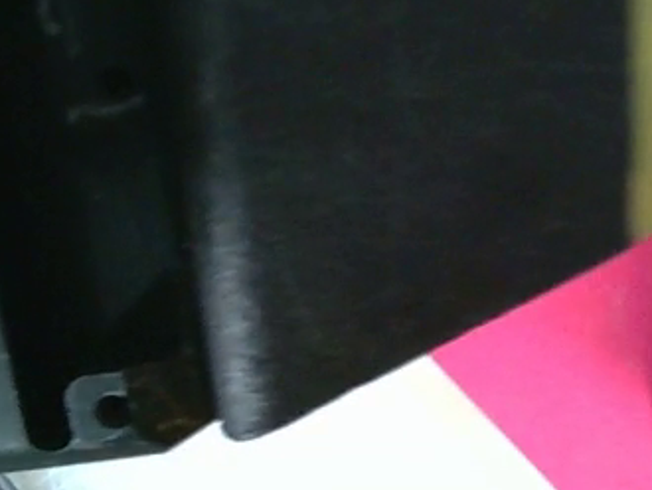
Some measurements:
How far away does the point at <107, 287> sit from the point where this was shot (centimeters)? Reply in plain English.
The depth of the point at <107, 287> is 6.5 centimeters.

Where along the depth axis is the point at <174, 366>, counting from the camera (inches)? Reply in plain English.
In camera coordinates, the point at <174, 366> has a depth of 2.5 inches.

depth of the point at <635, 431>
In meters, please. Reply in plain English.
In camera coordinates, the point at <635, 431> has a depth of 0.109 meters.

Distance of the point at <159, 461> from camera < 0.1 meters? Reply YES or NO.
NO

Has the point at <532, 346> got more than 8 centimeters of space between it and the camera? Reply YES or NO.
YES

